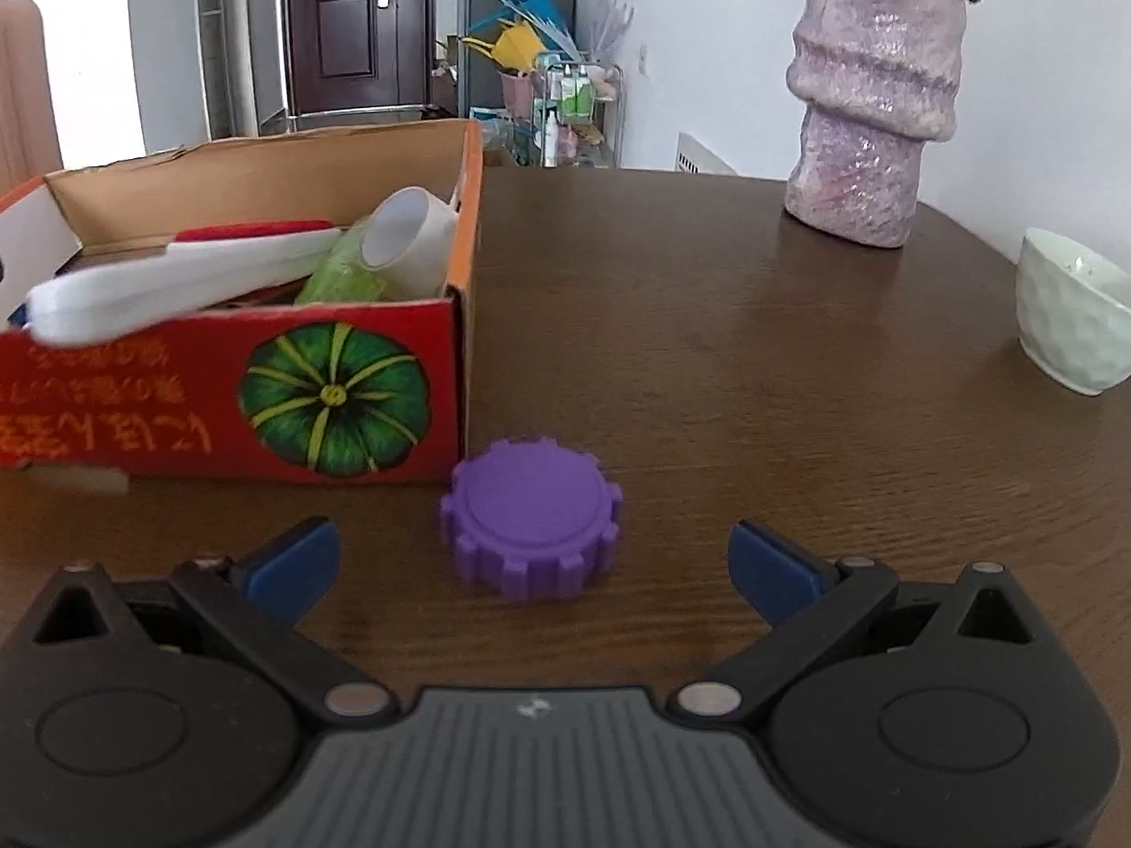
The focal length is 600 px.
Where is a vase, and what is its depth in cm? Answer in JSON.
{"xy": [881, 27], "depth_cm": 29.6}
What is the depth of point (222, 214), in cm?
34.9
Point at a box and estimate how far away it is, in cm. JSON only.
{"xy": [160, 398], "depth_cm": 16.2}
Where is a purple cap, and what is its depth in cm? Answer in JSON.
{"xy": [532, 514], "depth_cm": 16.6}
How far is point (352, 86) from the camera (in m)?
4.053
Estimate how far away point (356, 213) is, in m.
0.360
